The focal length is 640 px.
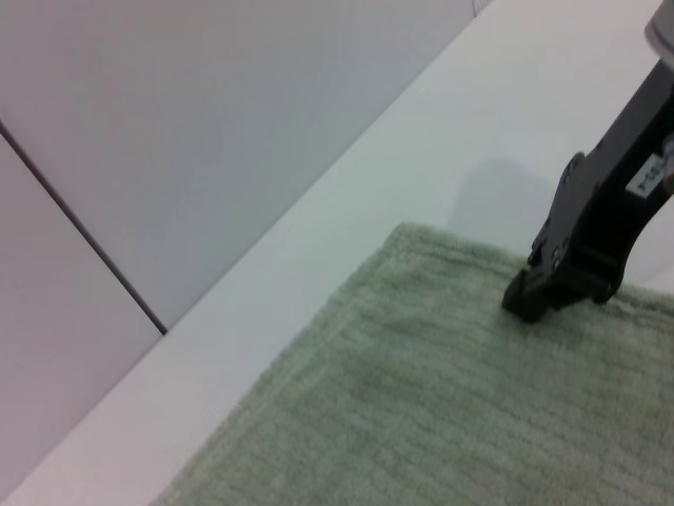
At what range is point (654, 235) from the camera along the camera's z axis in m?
0.348

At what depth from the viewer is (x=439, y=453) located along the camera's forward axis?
11.62 inches

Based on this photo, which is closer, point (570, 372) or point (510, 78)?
point (570, 372)

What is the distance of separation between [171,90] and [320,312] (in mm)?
155

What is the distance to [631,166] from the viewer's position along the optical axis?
0.779 ft

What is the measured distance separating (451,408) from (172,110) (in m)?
0.227

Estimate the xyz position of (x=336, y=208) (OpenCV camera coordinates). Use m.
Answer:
(0.005, -0.034, 0.454)

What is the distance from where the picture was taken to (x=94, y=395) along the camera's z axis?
397mm

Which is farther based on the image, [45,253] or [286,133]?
[286,133]

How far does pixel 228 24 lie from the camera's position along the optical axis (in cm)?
38.4

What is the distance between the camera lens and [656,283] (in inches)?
12.82

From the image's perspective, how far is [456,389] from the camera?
0.315 m

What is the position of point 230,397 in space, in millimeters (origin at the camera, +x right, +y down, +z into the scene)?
(-56, 80, 363)

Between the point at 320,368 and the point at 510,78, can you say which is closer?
the point at 320,368

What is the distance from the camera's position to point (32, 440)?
37.4cm

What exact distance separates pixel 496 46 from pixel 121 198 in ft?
1.097

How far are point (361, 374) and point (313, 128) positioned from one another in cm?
20.1

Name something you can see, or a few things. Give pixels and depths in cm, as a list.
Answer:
- pale panelled wall [159,158]: 37.9 cm
- towel [421,401]: 31.6 cm
